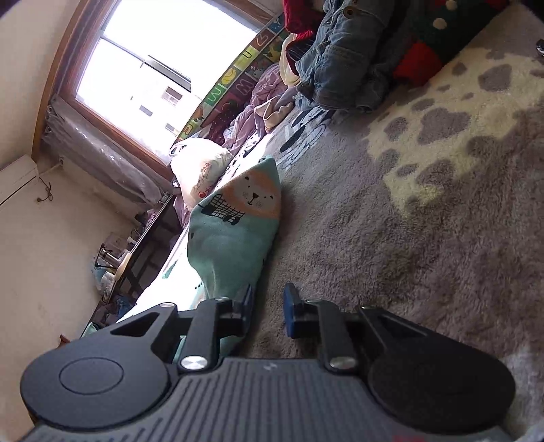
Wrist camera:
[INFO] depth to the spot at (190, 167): 1.26 m
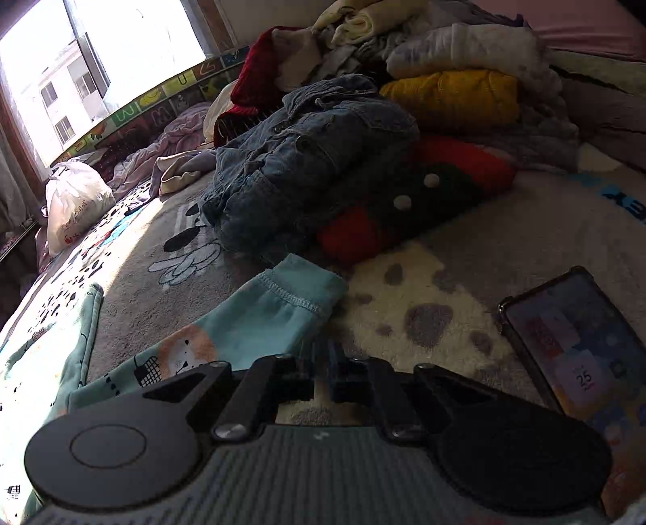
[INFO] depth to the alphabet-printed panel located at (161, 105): 1.28 m
